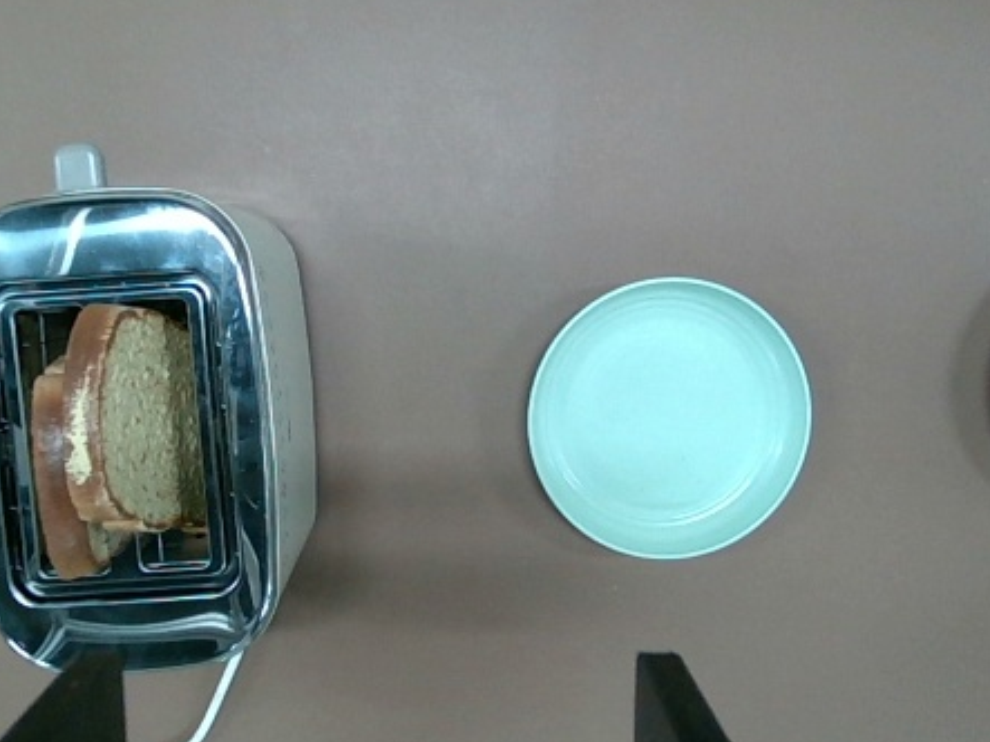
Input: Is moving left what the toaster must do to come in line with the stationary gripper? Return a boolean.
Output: False
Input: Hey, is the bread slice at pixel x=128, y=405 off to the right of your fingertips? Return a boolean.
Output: False
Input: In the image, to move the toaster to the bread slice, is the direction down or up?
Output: Up
